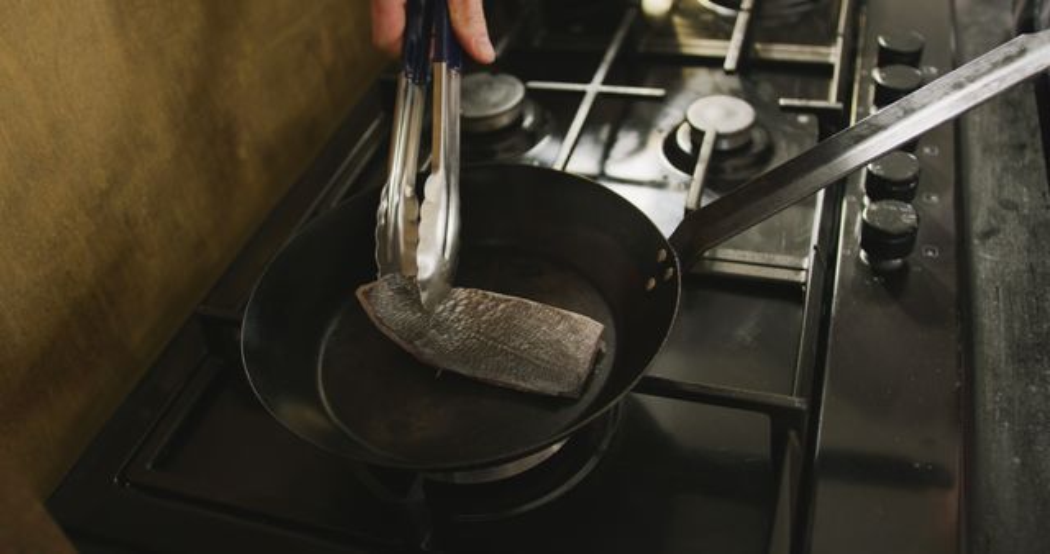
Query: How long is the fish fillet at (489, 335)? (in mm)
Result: 149 millimeters
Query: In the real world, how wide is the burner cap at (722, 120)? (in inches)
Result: 1.8 inches
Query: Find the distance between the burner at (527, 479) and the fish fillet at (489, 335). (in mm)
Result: 93 millimeters
